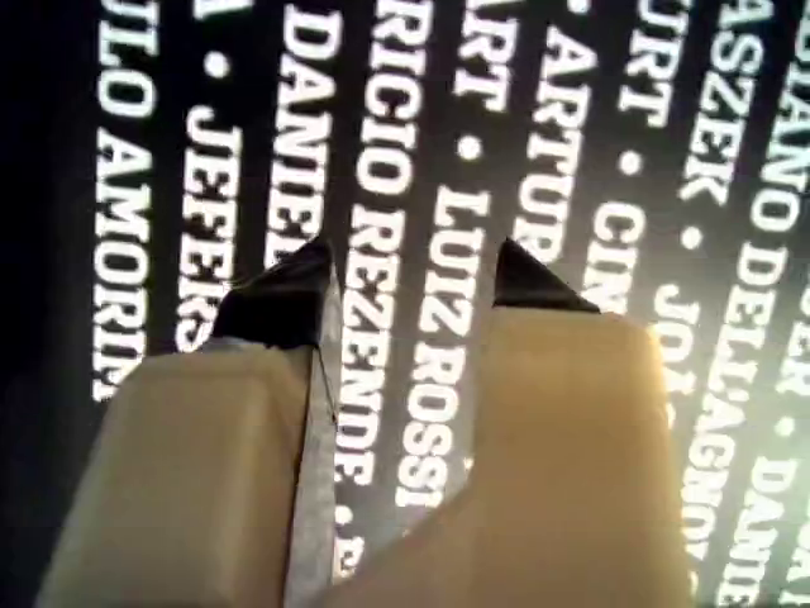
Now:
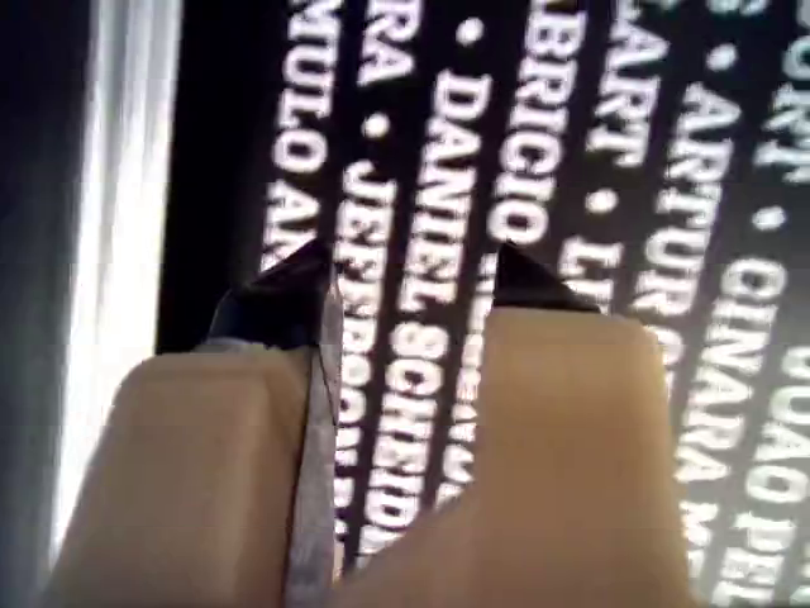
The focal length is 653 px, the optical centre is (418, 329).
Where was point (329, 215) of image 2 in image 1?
[170, 167]
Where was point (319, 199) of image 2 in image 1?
[156, 148]
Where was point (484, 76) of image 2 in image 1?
[338, 8]
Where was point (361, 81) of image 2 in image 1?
[197, 9]
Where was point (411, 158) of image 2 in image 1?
[262, 100]
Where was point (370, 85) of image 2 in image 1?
[208, 14]
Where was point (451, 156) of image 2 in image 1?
[306, 97]
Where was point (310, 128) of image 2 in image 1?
[139, 64]
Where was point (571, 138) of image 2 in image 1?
[435, 78]
